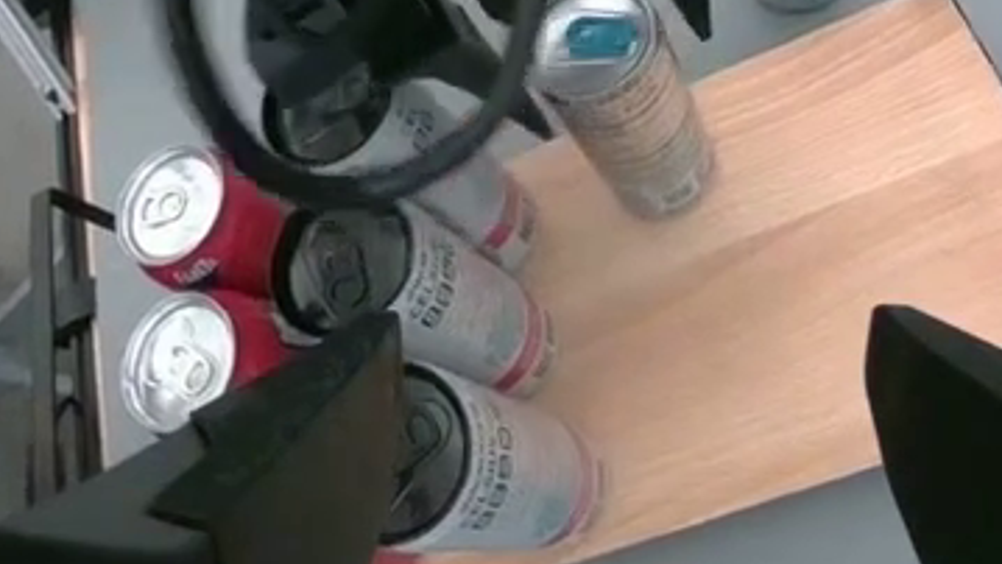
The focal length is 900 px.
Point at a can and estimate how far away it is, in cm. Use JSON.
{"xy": [609, 79], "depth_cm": 31.7}
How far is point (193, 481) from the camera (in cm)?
6.3
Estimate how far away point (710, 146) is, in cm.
41.3
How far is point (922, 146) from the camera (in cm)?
40.6
